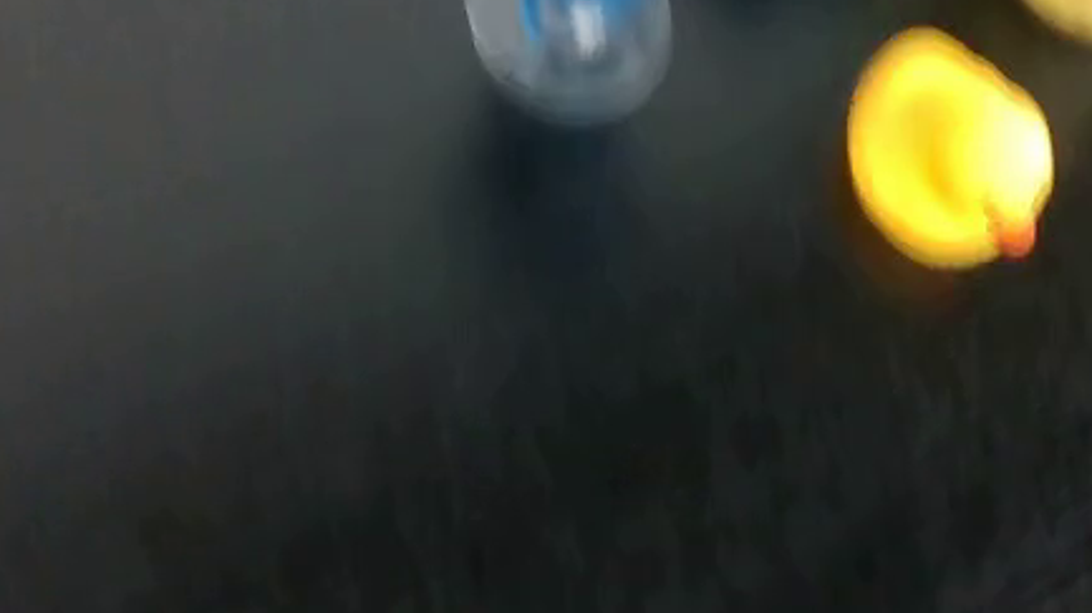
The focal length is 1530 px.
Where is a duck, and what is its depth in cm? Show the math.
Position in the image: (949, 140)
Edge pixels: (848, 148), (1050, 148)
Size in the image = 1050 - 848 = 202 px
Actual size ~ 5.3 cm
Distance = focal length * actual size / size in the image = 1530 * 5.3 / 202 = 40.1 cm
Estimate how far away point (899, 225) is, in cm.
39.2
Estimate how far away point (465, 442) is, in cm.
36.4
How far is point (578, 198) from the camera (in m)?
0.392
